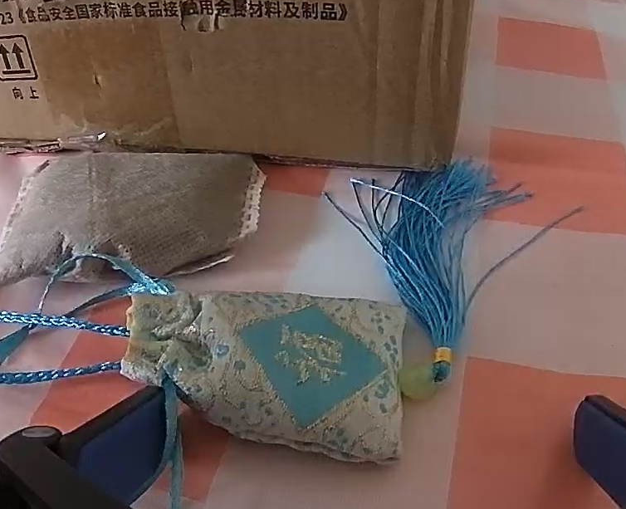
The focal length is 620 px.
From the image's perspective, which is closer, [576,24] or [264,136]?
[264,136]

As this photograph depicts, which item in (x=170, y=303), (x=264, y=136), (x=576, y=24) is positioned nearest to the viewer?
(x=170, y=303)

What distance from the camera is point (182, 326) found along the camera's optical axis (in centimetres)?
15.2

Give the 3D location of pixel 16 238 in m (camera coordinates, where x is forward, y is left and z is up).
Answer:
(0.184, 0.096, 0.005)

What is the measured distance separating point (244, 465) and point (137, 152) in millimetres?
135

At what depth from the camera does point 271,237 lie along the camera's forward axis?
0.655 ft

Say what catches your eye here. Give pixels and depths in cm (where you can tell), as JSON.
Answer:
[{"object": "brocade sachet", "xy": [299, 363], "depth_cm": 14.5}, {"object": "cord", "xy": [8, 350]}]

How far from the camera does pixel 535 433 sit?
0.469ft

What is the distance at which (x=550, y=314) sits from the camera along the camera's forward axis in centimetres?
16.8

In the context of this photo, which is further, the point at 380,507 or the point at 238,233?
the point at 238,233

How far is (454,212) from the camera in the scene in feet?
0.66

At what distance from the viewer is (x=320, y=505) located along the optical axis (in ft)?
0.44

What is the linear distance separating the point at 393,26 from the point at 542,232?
8.1cm

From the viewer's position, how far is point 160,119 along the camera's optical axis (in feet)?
0.71

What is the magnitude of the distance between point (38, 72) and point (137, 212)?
0.251 feet

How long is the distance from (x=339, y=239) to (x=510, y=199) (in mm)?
60

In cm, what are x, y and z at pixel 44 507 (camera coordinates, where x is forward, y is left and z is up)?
(7.0, 3.5, -3.2)

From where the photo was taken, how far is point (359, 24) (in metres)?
0.17
